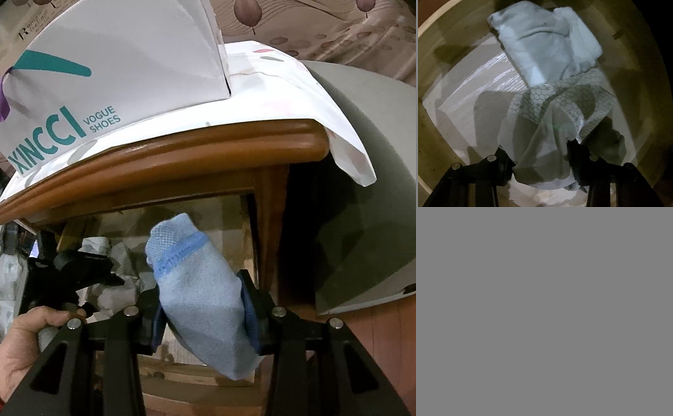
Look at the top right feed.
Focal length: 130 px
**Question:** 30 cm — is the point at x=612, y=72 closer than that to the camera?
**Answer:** Yes

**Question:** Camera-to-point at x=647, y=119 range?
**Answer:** Relative to the camera, the point at x=647, y=119 sits at a depth of 19.0 cm.

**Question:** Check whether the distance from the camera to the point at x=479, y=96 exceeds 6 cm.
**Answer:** Yes

